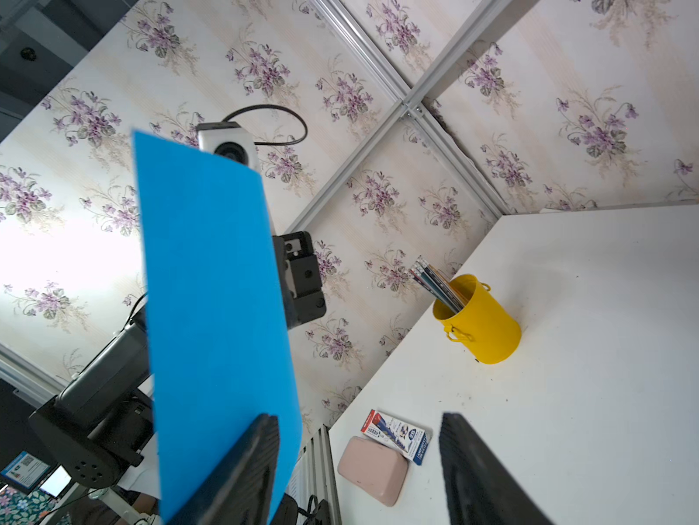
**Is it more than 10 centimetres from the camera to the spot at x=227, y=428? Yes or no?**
no

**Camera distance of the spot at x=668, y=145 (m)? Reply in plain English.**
From the viewpoint of this photo, the spot at x=668, y=145 is 0.409 metres away.

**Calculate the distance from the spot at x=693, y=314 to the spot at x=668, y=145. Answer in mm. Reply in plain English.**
Straight-line distance, the spot at x=693, y=314 to the spot at x=668, y=145: 238 millimetres.

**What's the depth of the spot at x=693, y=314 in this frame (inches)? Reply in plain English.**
The depth of the spot at x=693, y=314 is 12.7 inches.

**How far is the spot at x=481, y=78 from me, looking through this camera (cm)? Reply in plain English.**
The spot at x=481, y=78 has a depth from the camera of 57.8 centimetres.

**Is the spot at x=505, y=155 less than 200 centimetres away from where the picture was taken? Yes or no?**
yes

